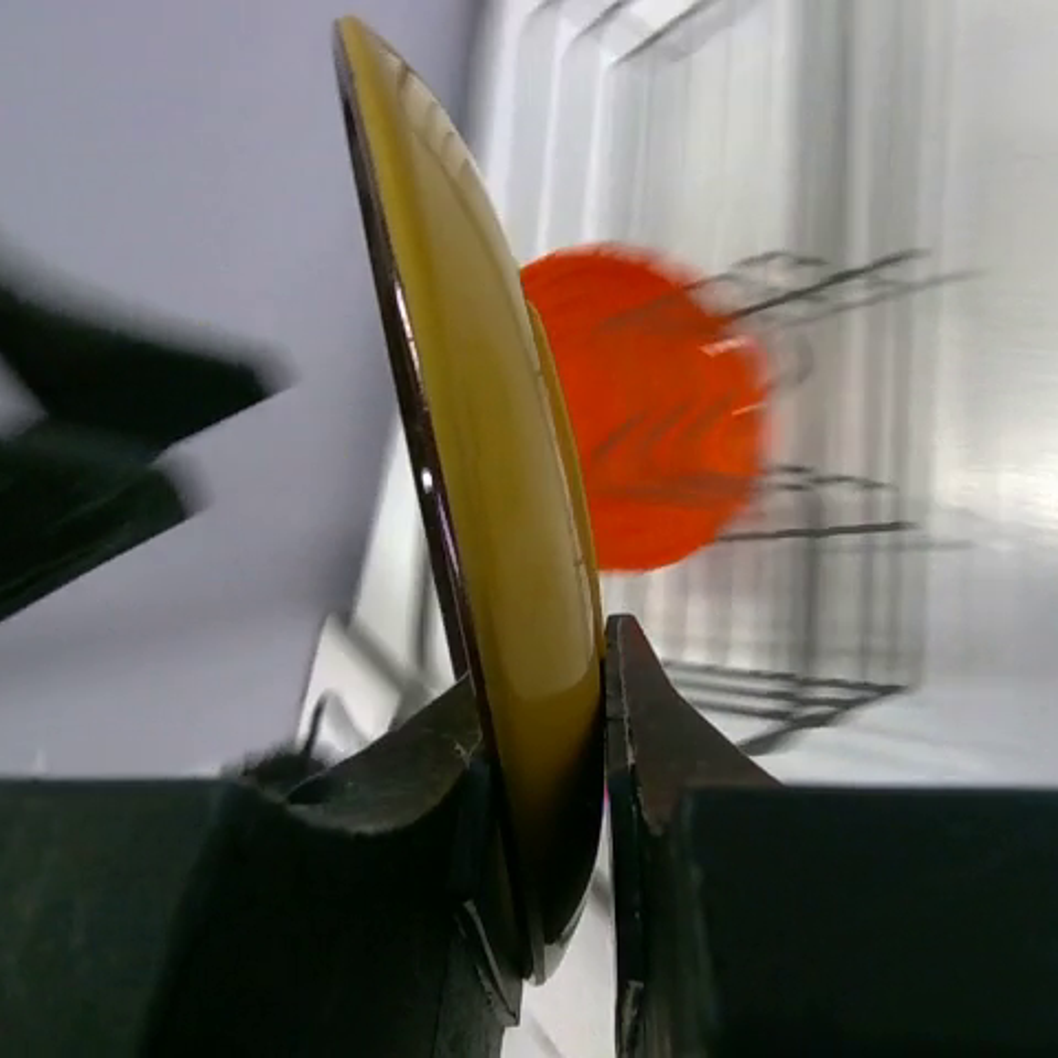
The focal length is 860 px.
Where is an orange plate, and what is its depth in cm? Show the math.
Position in the image: (662, 380)
Edge pixels: (622, 248), (703, 545)
Apparent size = sqrt((703 - 622)^2 + (545 - 248)^2) = 308 px
Real size ≈ 14.3 cm
Depth = focal length * real size / apparent size = 860 * 14.3 / 308 = 39.9 cm
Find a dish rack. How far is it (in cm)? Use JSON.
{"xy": [754, 142], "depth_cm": 44.1}
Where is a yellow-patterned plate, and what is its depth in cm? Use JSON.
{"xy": [474, 375], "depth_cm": 8.2}
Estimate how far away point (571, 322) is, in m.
0.39
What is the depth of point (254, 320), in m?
0.75
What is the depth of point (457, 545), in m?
0.08
